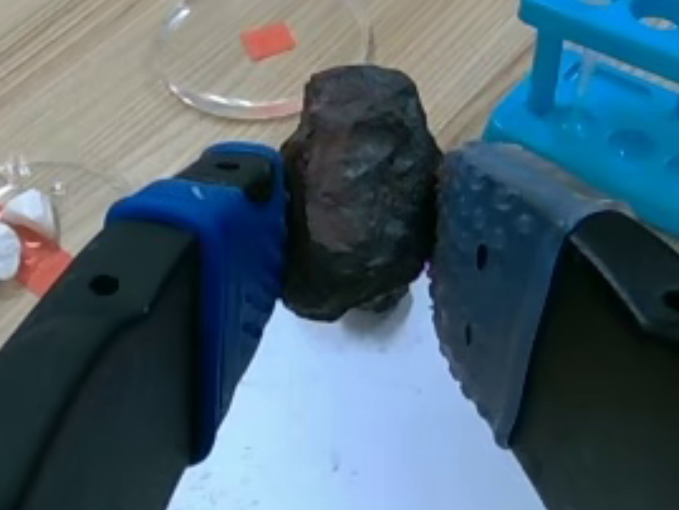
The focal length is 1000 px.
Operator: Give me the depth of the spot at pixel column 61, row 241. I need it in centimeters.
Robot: 35.9
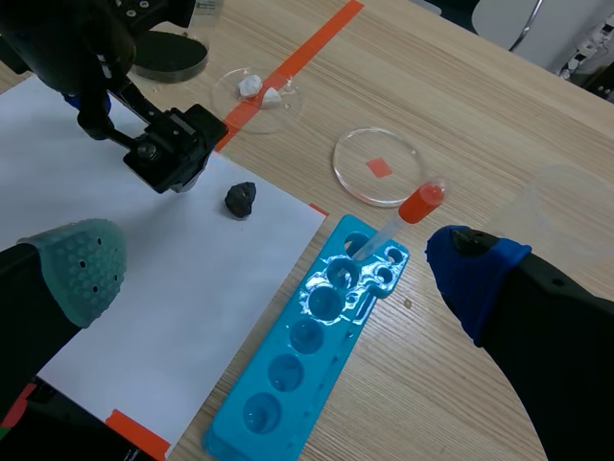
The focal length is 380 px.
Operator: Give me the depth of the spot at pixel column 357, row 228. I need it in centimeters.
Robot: 24.2
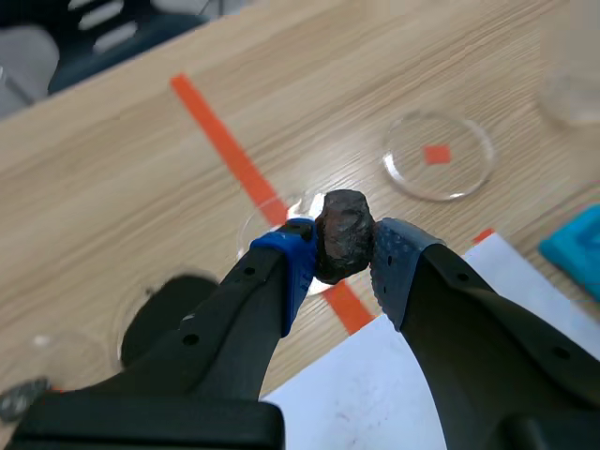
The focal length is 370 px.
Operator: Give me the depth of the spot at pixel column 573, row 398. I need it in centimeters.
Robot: 6.2
